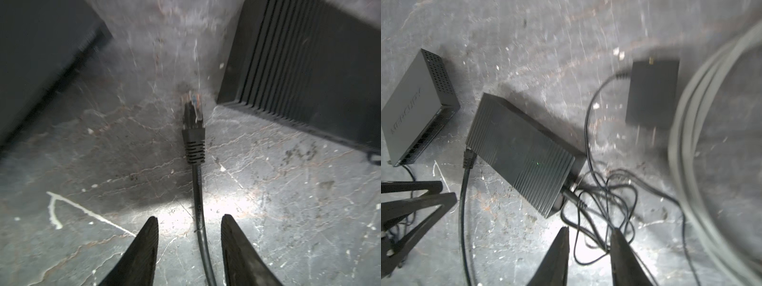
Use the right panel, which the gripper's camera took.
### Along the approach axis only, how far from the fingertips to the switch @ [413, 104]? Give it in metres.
That'd be 0.190 m.

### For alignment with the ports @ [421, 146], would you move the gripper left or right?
Looks like left.

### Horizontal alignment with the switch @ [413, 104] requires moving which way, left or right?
Left, that's it.

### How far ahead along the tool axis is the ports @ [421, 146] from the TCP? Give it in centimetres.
17.8 cm forward.

